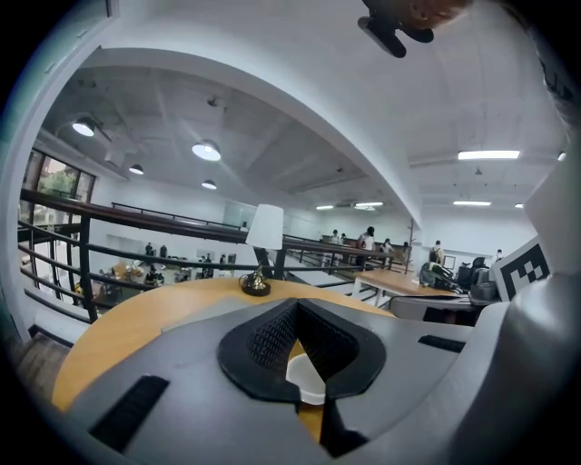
Q1. whether the point at (307, 166) is farther from the viewer than the small table lamp at (256, 283)
A1. Yes.

Q2. the camera and the point at (326, 158) more than 600 centimeters apart?
A2. No.

Q3. The small table lamp at (256, 283) and the point at (249, 294): distance in centimetres?
A3. 5

